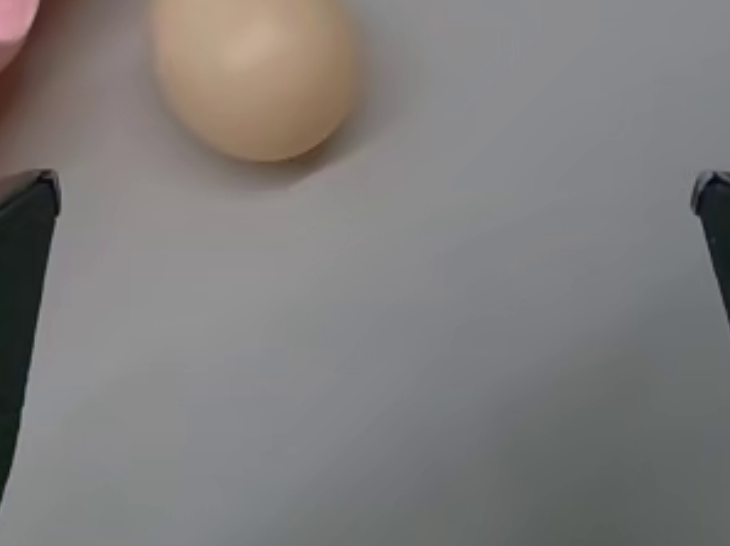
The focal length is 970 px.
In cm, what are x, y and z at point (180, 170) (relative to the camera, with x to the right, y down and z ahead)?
(-3.6, -2.0, 18.5)

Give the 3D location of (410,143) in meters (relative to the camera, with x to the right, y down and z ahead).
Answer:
(0.009, -0.025, 0.186)

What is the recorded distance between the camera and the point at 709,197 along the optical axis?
0.105 m

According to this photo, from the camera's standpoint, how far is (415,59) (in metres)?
0.195

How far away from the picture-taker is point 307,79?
0.551 ft

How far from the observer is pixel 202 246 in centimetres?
17.7

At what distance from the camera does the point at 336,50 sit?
0.560ft

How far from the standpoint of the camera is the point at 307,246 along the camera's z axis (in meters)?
0.176

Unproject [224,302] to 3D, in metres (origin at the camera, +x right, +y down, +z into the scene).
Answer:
(-0.025, 0.005, 0.172)

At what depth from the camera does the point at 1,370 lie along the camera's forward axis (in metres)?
0.081

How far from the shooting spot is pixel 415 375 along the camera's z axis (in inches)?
6.37

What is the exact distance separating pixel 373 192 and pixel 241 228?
2.6 cm

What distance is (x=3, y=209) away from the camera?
0.271 feet
